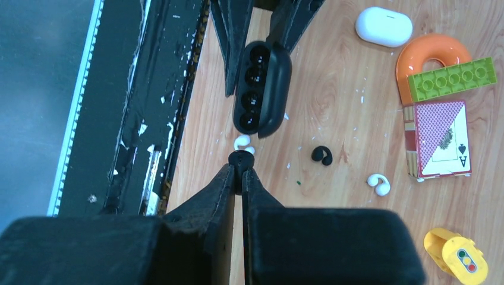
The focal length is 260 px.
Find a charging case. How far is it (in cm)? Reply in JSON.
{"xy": [384, 26], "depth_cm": 29.7}
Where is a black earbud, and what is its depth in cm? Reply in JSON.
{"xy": [317, 154], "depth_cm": 30.9}
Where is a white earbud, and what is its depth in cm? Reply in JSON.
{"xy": [382, 189], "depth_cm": 30.9}
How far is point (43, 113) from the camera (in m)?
0.309
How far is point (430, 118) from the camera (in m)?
0.302
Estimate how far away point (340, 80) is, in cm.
32.0
